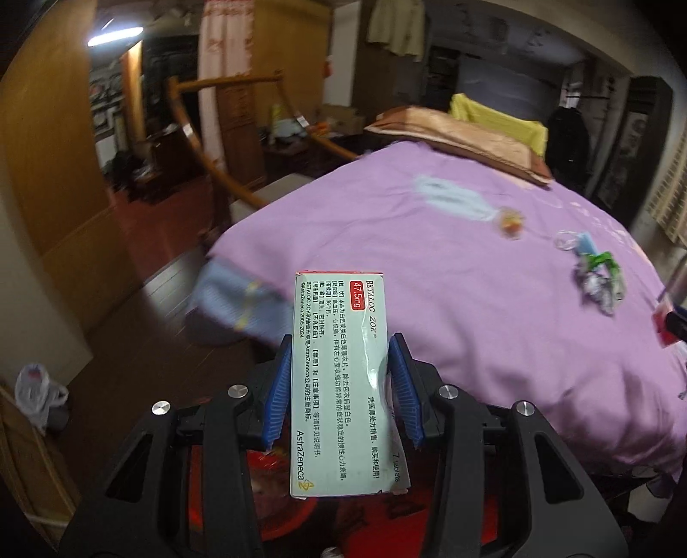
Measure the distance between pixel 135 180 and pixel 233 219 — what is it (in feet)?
9.242

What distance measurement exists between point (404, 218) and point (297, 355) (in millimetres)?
255

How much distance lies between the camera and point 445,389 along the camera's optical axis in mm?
75

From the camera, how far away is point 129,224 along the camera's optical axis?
1.870 m

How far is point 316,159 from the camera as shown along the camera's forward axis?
3.463ft

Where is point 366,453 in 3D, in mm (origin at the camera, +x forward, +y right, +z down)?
(82, 8, 67)

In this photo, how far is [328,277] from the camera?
0.125 metres

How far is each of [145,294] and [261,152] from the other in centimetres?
101.2

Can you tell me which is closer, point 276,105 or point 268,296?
point 268,296

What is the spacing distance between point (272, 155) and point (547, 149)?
8.332ft

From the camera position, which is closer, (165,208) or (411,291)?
(411,291)

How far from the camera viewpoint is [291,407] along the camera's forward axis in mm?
93

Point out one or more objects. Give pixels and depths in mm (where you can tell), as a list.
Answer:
- red basket (279,511)
- pale green medicine box (339,378): 101 mm
- white plastic bag (37,391)

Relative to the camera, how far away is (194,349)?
0.963 m

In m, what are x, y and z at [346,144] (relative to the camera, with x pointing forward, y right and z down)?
(2.026, 0.015, -1.098)

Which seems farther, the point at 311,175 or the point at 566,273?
the point at 311,175

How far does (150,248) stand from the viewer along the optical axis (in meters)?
1.612

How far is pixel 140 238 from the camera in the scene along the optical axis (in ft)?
5.595
